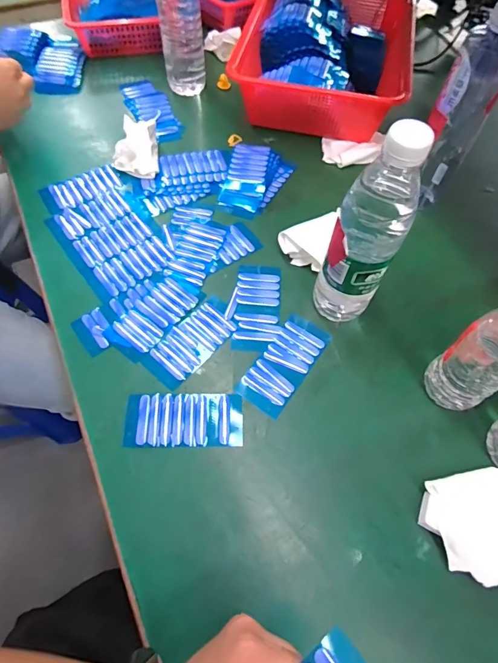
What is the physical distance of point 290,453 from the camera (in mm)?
398

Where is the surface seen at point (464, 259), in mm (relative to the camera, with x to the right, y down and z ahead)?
(267, -89, 491)

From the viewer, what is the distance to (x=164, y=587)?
0.345 metres

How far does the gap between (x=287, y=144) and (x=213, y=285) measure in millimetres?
292

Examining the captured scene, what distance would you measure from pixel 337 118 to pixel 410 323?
1.064 ft

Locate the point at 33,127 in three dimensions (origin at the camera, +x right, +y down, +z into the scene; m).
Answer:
(-0.325, -0.308, 0.599)

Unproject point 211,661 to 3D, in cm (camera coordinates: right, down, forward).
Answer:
(-2.3, 20.2, 24.3)

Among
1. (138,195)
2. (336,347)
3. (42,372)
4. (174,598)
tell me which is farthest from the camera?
(42,372)

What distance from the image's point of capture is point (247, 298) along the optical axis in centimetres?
48.3

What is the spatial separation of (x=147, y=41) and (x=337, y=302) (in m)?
0.604

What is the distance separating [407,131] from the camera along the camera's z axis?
0.289 meters

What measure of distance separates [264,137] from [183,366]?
1.329 ft

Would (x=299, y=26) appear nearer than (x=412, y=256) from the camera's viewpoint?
No

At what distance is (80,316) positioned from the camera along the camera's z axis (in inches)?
18.05

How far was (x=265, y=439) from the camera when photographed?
1.326ft

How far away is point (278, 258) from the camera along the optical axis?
0.509 metres

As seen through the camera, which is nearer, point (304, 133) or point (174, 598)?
point (174, 598)

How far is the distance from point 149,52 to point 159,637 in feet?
2.820

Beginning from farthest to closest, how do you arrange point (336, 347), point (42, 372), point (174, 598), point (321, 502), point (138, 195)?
point (42, 372) > point (138, 195) > point (336, 347) > point (321, 502) > point (174, 598)

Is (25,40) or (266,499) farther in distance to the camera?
(25,40)

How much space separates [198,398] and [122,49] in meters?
0.651

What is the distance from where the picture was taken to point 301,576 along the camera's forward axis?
35.0 cm

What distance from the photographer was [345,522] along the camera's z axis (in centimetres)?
37.0
